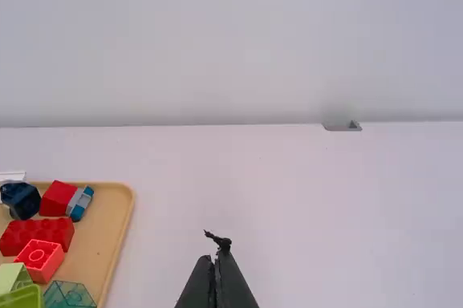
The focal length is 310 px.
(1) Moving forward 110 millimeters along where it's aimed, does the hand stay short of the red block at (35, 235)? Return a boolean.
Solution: true
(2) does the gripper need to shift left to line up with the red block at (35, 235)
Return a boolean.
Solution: true
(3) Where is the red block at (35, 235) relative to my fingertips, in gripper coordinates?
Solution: left: 181 millimeters, then down: 139 millimeters, then forward: 177 millimeters
